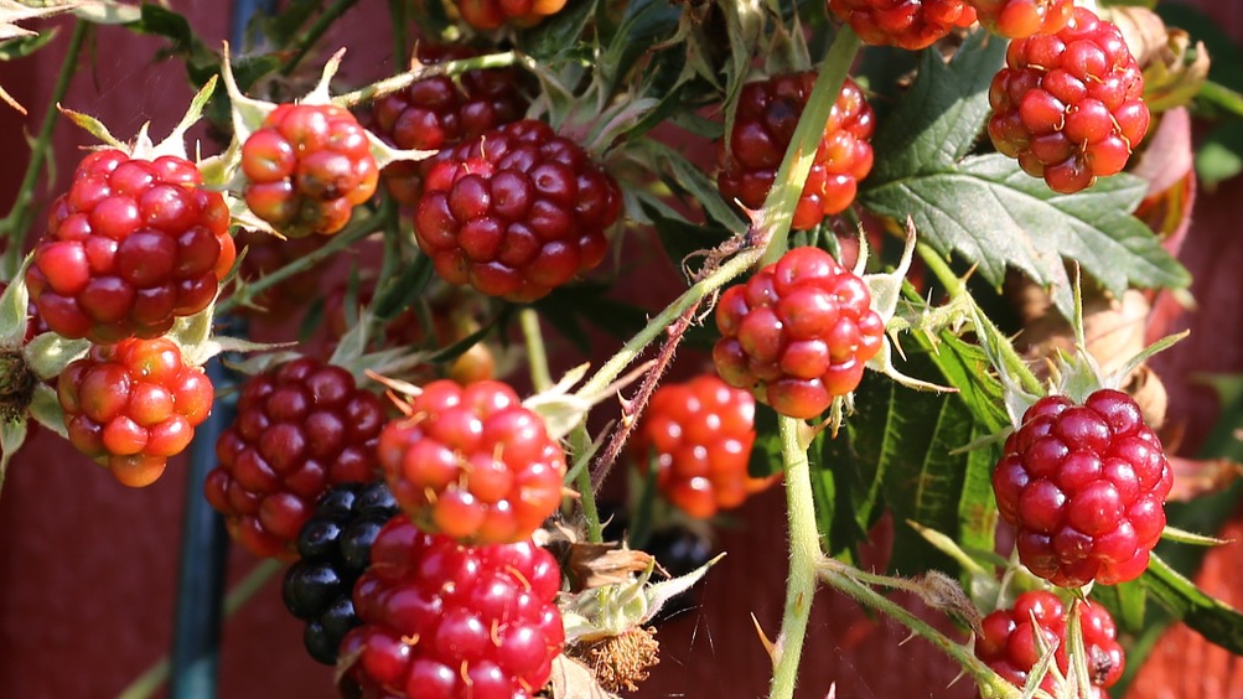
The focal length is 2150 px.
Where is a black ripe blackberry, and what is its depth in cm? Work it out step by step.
Location: (335, 563)
Edges: (307, 653), (360, 486)
Span in pixels = √((360 − 307)² + (653 − 486)²) = 175 px
True span ≈ 1.7 cm
Distance from the camera = focal length × true span ÷ span in pixels = 2150 × 1.7 ÷ 175 = 20.9 cm
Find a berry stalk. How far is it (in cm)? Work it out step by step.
Location: (771, 213)
Edges: (592, 397), (856, 36)
Span in pixels = √((856 − 592)² + (397 − 36)²) = 447 px
True span ≈ 4.3 cm
Distance from the camera = focal length × true span ÷ span in pixels = 2150 × 4.3 ÷ 447 = 20.7 cm
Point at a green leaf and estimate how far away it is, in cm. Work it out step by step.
Location: (1029, 224)
Edges: (868, 190), (1185, 269)
Span in pixels = √((1185 − 868)² + (269 − 190)²) = 327 px
True span ≈ 3.6 cm
Distance from the camera = focal length × true span ÷ span in pixels = 2150 × 3.6 ÷ 327 = 23.7 cm
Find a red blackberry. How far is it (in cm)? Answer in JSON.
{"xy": [455, 637], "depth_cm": 18.1}
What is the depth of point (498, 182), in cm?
21.5
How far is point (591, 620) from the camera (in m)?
0.199
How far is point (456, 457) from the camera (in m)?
0.173
